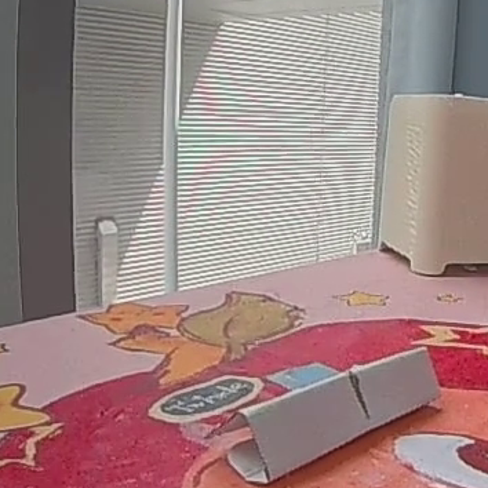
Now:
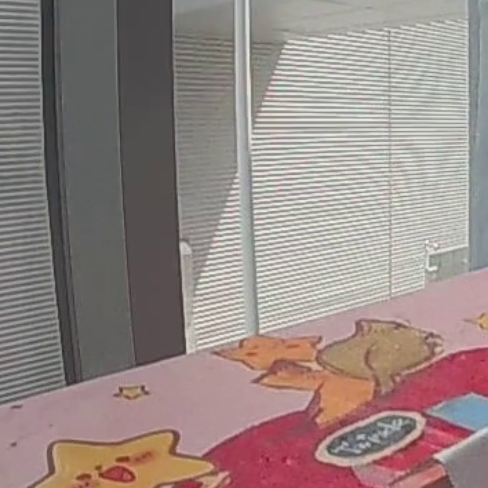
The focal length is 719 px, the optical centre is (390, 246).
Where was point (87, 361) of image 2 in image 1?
out of view
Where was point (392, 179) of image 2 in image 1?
[300, 163]
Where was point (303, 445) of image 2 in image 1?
[140, 403]
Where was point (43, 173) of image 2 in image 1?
out of view
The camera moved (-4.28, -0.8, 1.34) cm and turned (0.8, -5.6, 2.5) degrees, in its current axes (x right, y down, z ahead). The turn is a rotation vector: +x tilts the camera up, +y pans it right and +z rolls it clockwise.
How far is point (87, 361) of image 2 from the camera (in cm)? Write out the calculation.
Same point in image 1: out of view, so can't triangulate
Depth ≈ 77.8 cm
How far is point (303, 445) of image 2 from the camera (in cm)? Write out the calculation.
Same point in image 1: (140, 403)
Lens distortion: too large to triangulate
Depth ≈ 32.1 cm
